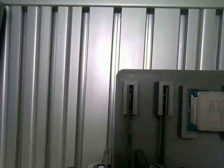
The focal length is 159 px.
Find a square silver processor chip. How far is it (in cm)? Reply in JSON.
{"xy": [211, 110], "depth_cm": 16.6}
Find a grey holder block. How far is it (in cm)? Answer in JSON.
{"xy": [158, 103], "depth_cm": 16.4}
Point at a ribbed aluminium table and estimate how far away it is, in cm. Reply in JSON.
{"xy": [63, 97], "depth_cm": 19.4}
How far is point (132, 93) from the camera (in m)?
0.166
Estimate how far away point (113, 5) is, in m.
0.191
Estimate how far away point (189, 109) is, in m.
0.170
